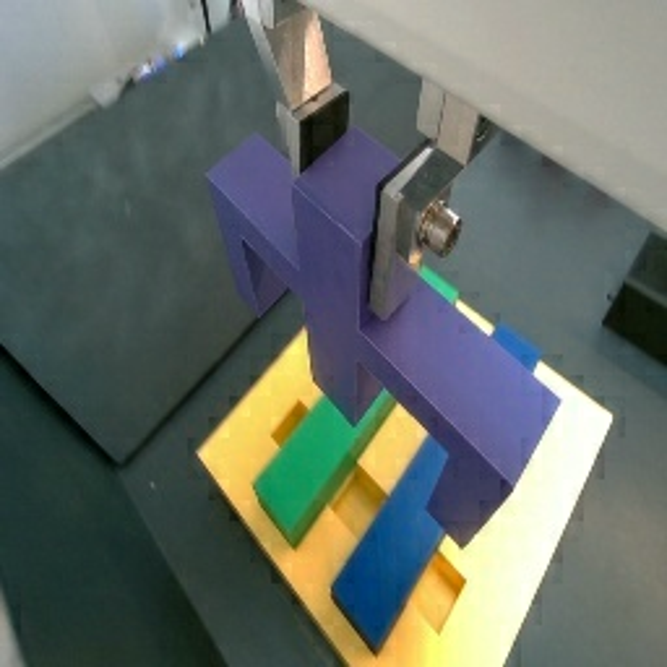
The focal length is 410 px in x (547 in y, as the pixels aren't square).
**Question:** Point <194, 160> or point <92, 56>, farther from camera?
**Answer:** point <92, 56>

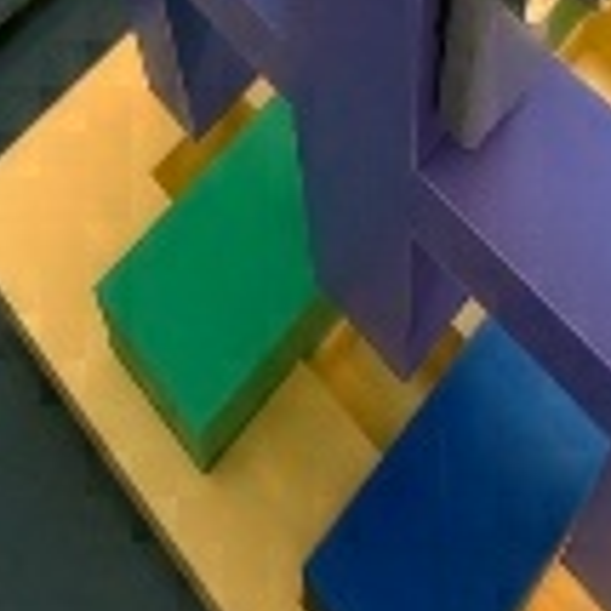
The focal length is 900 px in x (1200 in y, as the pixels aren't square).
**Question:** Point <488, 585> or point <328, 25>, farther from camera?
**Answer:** point <488, 585>

